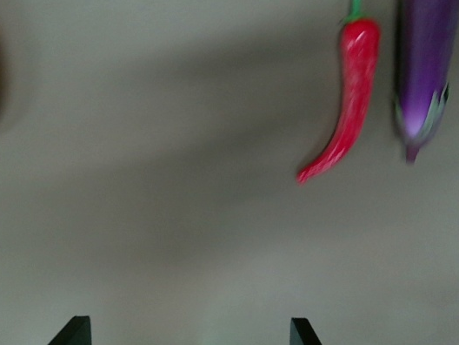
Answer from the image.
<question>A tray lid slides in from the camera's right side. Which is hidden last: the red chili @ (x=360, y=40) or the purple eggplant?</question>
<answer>the red chili</answer>
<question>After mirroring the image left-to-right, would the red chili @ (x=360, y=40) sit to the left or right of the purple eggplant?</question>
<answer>right</answer>
